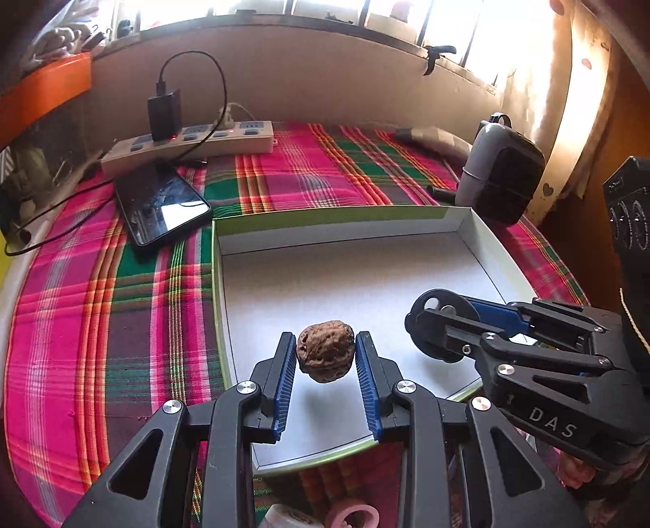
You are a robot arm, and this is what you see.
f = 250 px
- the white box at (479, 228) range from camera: 22 centimeters.
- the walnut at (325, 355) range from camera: 11 centimeters.
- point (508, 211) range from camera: 25 centimeters.
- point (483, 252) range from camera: 22 centimeters.
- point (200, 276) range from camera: 16 centimeters.
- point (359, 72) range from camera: 36 centimeters.
